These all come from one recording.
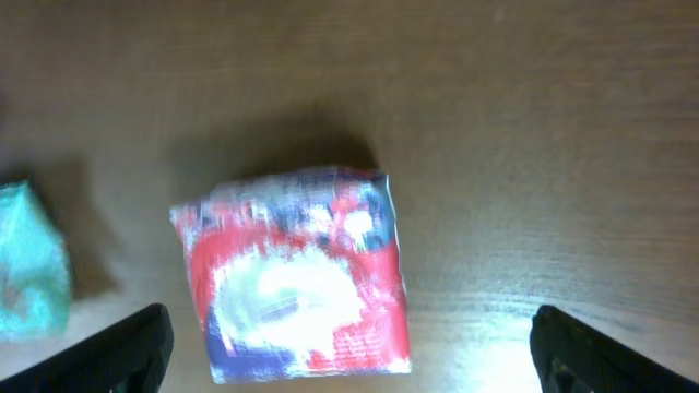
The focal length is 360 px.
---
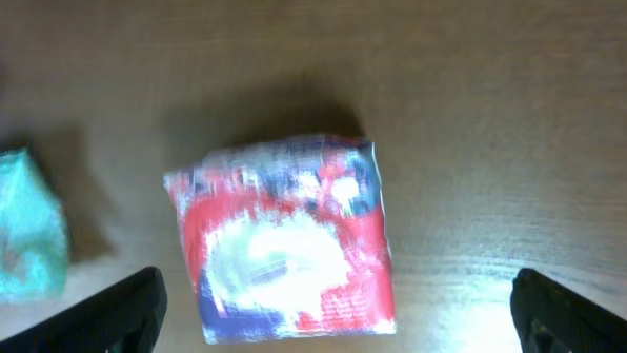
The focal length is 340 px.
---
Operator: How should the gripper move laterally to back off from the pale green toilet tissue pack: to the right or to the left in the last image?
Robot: right
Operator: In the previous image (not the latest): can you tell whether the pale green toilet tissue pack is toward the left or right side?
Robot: left
